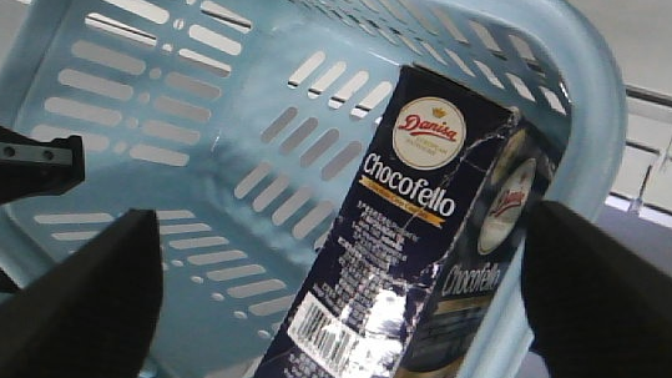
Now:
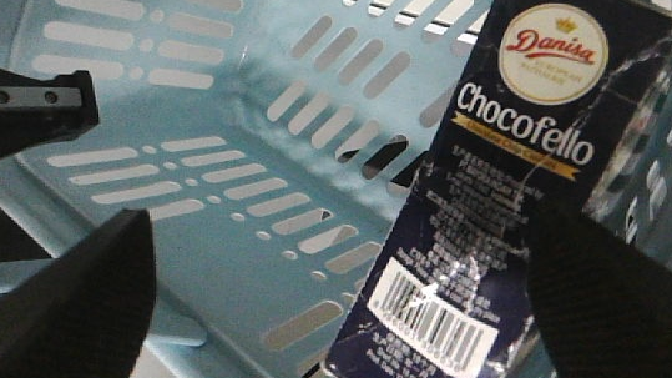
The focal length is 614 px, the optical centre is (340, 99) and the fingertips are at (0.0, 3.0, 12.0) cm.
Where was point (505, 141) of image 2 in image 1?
[393, 197]
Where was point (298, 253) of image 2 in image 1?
[248, 315]
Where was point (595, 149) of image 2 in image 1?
[456, 204]
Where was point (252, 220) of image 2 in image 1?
[210, 283]
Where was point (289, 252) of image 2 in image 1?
[240, 313]
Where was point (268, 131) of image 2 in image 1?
[234, 208]
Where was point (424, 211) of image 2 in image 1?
[335, 253]
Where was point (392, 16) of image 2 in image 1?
[348, 109]
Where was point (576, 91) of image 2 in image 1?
[443, 160]
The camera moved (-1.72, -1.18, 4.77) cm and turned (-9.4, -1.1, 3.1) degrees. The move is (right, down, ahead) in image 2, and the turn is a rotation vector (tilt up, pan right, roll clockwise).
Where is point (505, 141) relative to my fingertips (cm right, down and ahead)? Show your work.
In image 1: (393, 197)
Lens distortion: small
Corrected for the turn = (393, 197) rotated by (9.4, 1.1, -3.1) degrees = (407, 92)
Disparity in x = 407 - 505 = -98 px
Pixels from centre = 407 - 340 = 67 px
Depth = (focal length * move right - pixels from centre * move ahead) / disparity = (614 * (-1.72) - 67 * 4.77) / (-98) = (-1056.08 - 319.59) / (-98) = -1375.67 / (-98) = 14.0 cm
Right of the camera = (x - centre x) * depth / focal length = (505 - 340) * 14.0 / 614 = 3.8 cm
Down from the camera = (y - centre y) * depth / focal length = (141 - 99) * 14.0 / 614 = 1.0 cm
Offset = (right, down, depth) - fingertips = (3.8, 1.0, 14.0) - (0.0, 3.0, 12.0) = (3.8, -2.0, 2.0) cm
If I closed now, would that point be between the fingertips? no
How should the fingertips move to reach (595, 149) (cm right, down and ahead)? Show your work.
In image 1: (456, 204)
Lens distortion: small
Corrected for the turn = (456, 204) rotated by (9.4, 1.1, -3.1) degrees = (469, 96)
Disparity in x = 469 - 595 = -126 px
Pixels from centre = 469 - 340 = 129 px
Depth = (focal length * move right - pixels from centre * move ahead) / disparity = (614 * (-1.72) - 129 * 4.77) / (-126) = (-1056.08 - 615.33) / (-126) = -1671.41 / (-126) = 13.3 cm
Right of the camera = (x - centre x) * depth / focal length = (595 - 340) * 13.3 / 614 = 5.5 cm
Down from the camera = (y - centre y) * depth / focal length = (149 - 99) * 13.3 / 614 = 1.1 cm
Offset = (right, down, depth) - fingertips = (5.5, 1.1, 13.3) - (0.0, 3.0, 12.0) = (5.5, -1.9, 1.3) cm
If I closed now, would that point be between the fingertips? no
